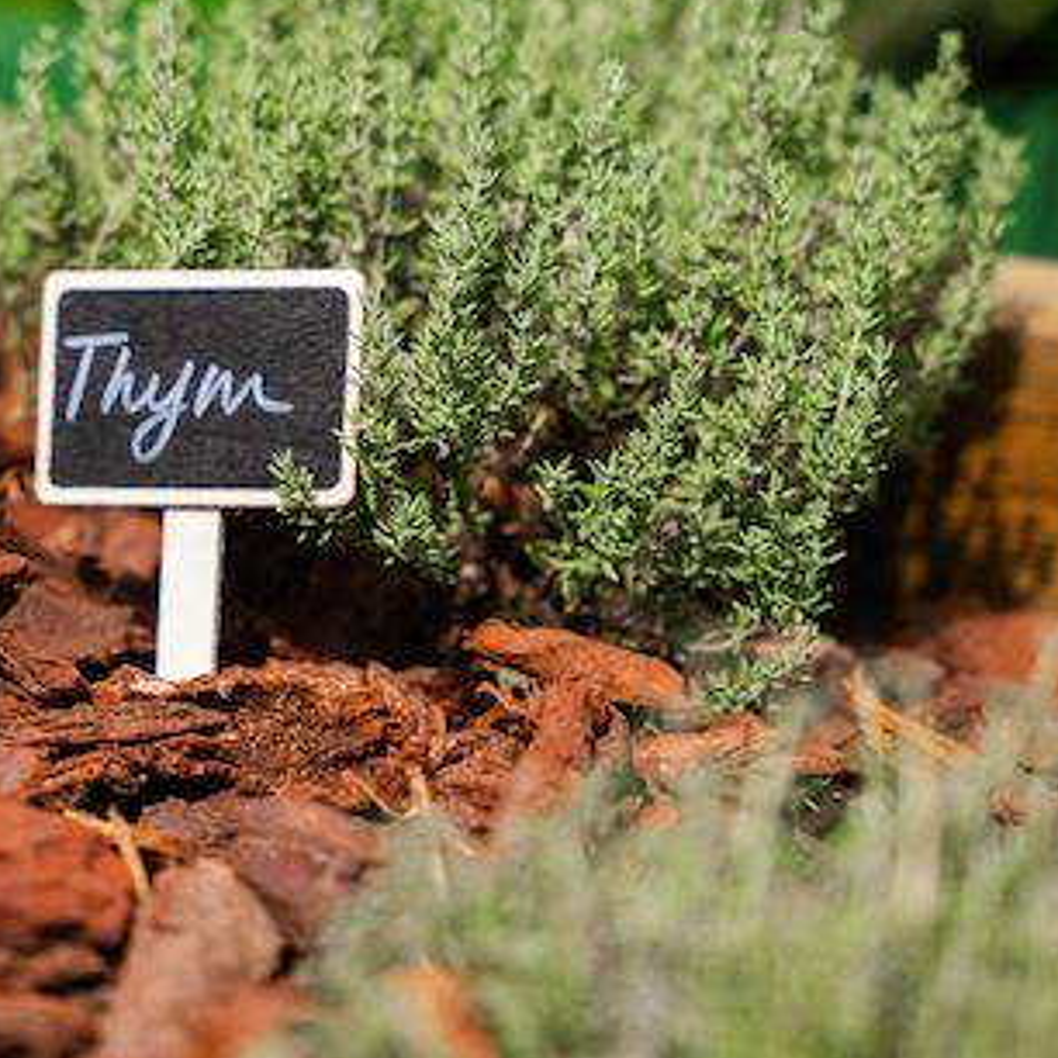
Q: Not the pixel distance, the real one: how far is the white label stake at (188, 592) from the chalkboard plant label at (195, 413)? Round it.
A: 4 centimeters
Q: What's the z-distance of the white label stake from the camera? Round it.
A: 40 centimeters
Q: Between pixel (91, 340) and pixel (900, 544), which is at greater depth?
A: pixel (900, 544)
